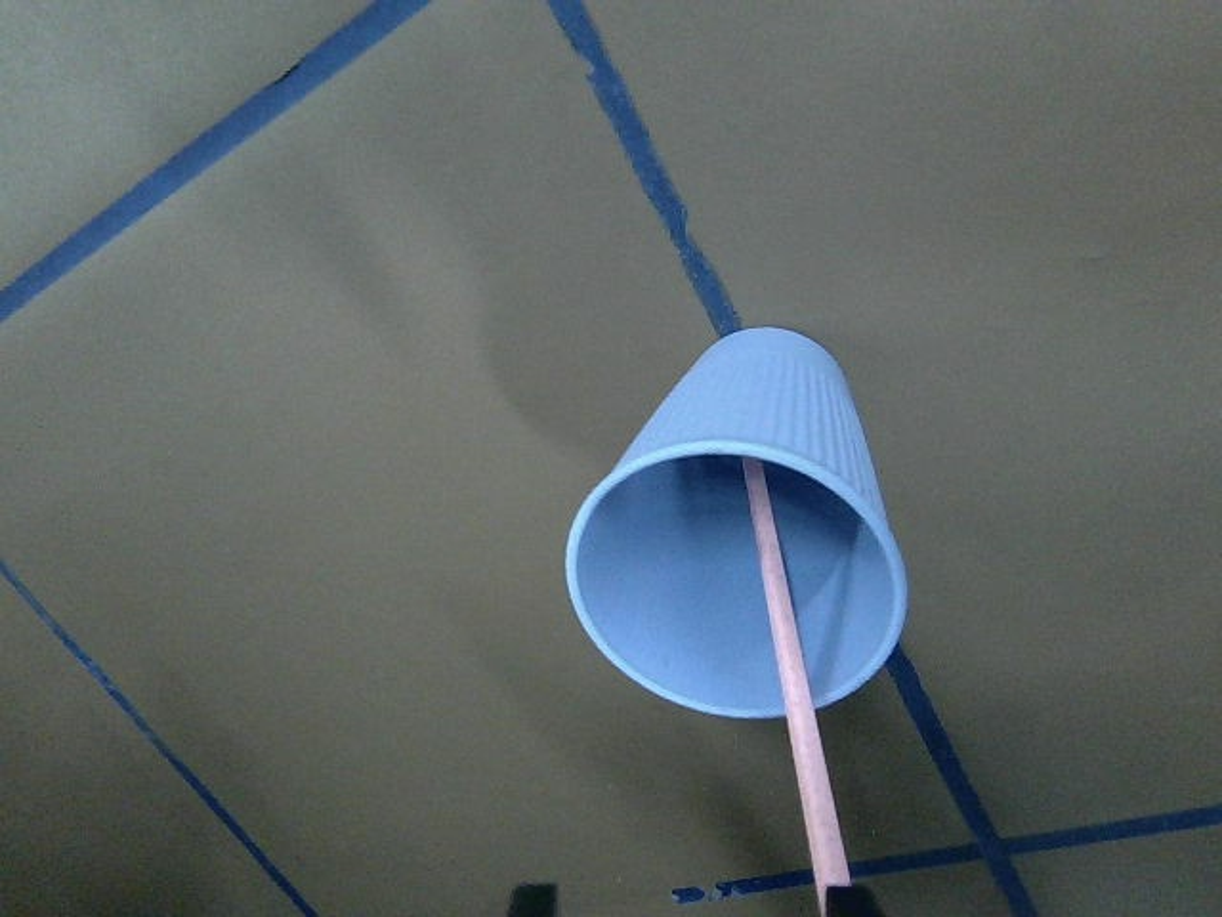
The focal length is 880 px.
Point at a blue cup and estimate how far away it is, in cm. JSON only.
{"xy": [663, 562], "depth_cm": 25.9}
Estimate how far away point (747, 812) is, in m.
0.397
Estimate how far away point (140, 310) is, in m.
0.353
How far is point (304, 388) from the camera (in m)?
0.350
